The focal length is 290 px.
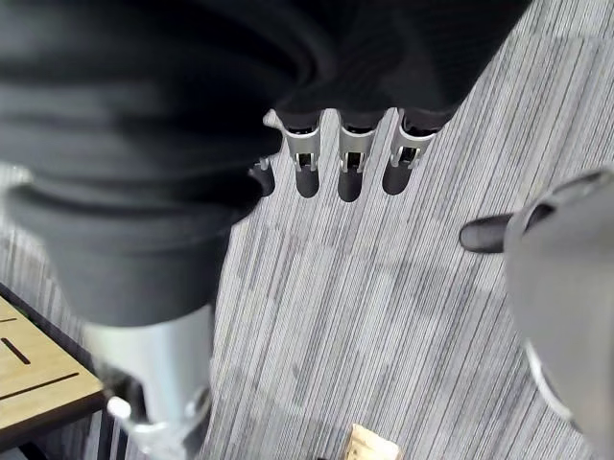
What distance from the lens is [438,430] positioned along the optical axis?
0.568 metres

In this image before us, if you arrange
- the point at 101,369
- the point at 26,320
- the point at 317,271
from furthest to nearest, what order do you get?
the point at 26,320 > the point at 317,271 > the point at 101,369

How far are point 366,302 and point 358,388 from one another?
196 millimetres

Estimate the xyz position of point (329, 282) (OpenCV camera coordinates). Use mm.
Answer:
(69, 97, 666)

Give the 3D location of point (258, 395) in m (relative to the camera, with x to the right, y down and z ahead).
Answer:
(-0.109, 0.407, 0.755)

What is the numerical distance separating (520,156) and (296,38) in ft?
1.964

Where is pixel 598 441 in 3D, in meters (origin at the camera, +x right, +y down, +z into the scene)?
(0.098, 0.066, 0.090)

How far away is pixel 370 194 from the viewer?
622mm

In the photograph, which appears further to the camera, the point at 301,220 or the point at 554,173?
the point at 301,220

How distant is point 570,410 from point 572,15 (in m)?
0.671

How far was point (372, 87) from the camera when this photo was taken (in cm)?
8.2

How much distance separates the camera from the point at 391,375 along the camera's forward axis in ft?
1.997

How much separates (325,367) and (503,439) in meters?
0.353

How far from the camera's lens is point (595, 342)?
3.62 inches

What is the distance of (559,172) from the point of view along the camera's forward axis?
0.477 m

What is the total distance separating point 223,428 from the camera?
807 mm

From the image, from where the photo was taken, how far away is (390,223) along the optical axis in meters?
0.604

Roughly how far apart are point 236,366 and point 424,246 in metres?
0.575

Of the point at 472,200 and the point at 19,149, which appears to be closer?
the point at 19,149

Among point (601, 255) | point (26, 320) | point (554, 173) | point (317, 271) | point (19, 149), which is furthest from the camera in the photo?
point (26, 320)

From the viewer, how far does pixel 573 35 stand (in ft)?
1.525

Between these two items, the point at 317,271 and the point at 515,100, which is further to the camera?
the point at 317,271

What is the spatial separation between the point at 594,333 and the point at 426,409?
598mm
